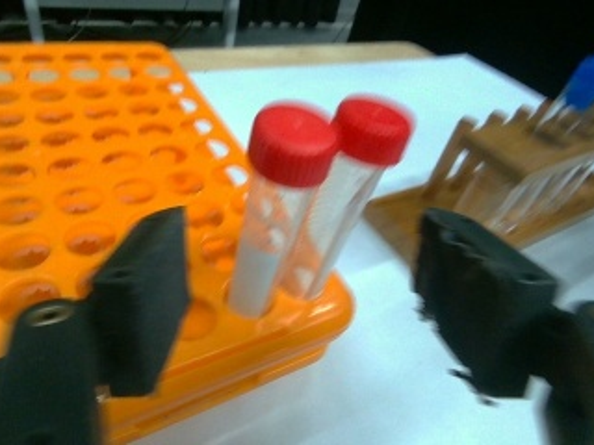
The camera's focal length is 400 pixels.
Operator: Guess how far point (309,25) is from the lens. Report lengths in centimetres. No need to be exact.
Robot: ~243 cm
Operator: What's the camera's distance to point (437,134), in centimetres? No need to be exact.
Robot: ~39 cm
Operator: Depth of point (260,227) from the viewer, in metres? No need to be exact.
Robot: ~0.11 m
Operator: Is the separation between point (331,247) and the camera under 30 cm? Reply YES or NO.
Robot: YES
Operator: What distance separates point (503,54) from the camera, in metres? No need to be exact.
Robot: ~1.07 m
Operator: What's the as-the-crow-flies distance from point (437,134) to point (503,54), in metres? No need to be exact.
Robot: ~0.87 m
